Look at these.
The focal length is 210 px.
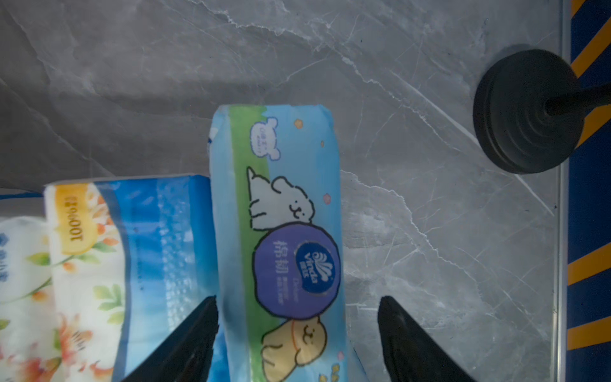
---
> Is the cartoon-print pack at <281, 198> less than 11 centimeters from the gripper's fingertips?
Yes
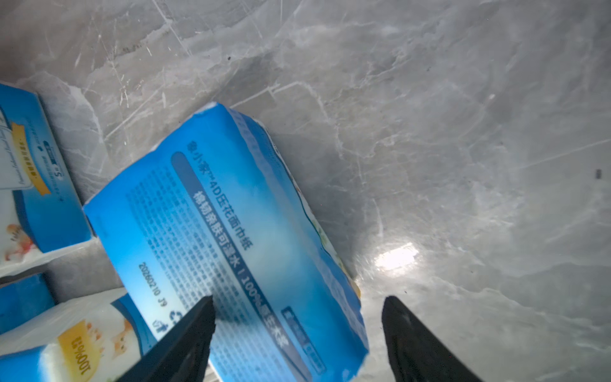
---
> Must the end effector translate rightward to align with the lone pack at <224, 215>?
No
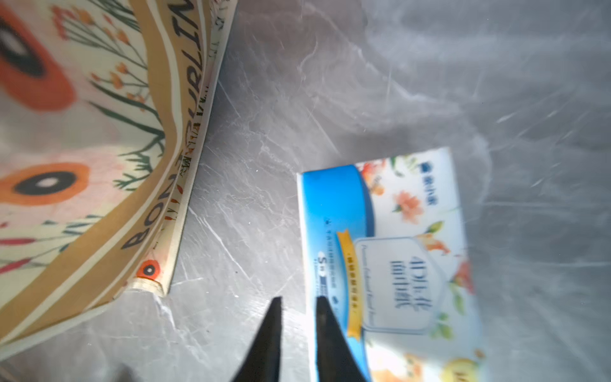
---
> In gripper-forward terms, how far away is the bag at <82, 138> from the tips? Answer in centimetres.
2.3 centimeters along the approach axis.
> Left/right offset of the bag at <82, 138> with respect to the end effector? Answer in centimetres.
Probably 8.9 centimeters left.
